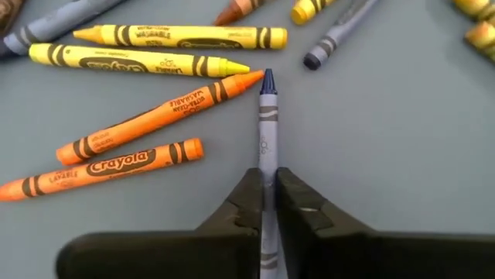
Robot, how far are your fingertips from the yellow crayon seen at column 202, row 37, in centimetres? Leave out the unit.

6.9

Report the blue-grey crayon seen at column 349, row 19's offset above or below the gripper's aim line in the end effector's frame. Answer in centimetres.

6.6 up

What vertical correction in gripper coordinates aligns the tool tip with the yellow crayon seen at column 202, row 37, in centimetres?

5.8 up

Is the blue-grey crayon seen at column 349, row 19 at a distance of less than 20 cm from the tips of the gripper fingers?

Yep

